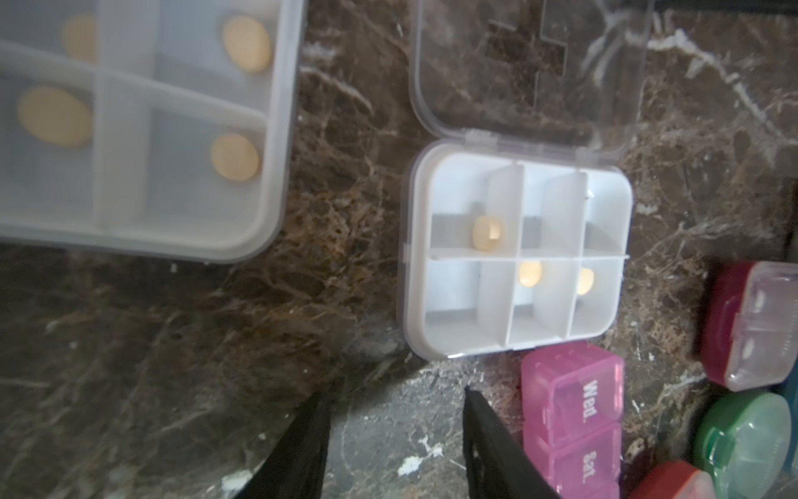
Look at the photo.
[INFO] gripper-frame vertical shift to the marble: 2.4 centimeters up
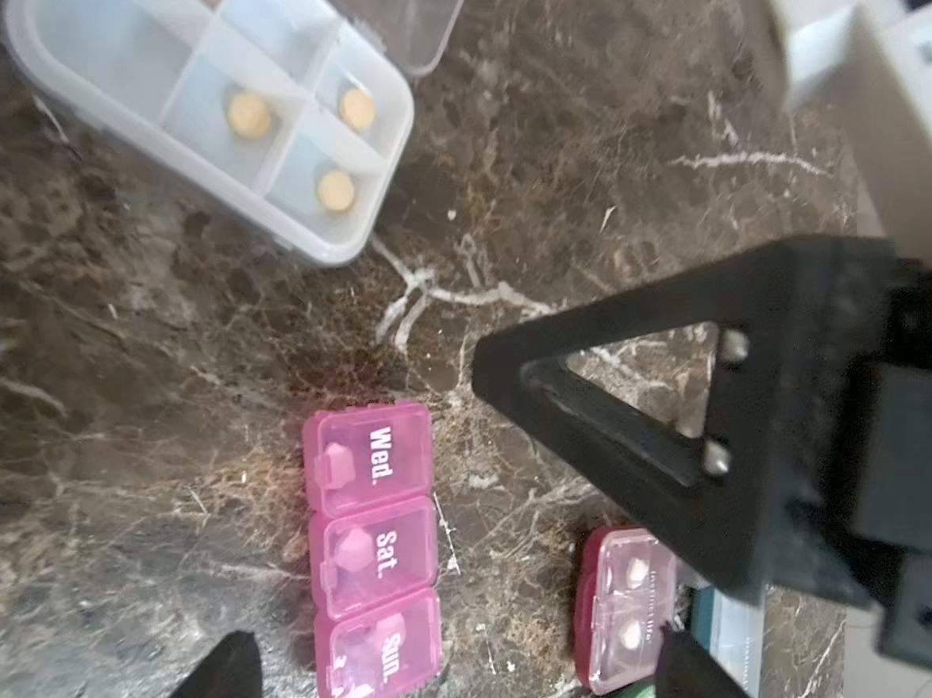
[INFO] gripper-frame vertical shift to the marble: 2.6 centimeters up
